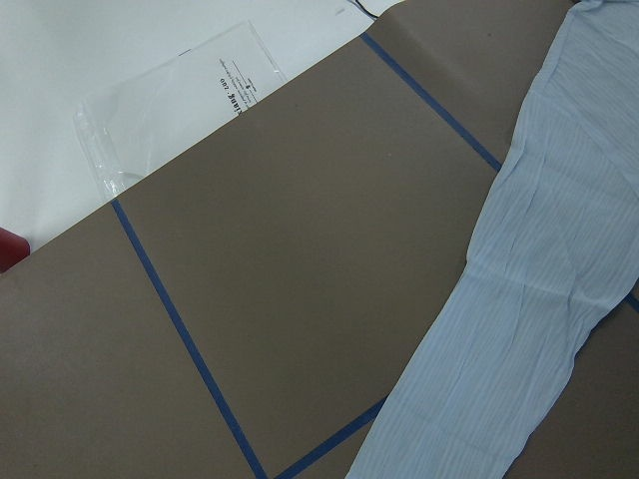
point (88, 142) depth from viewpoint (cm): 79
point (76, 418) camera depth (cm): 52
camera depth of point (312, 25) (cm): 79
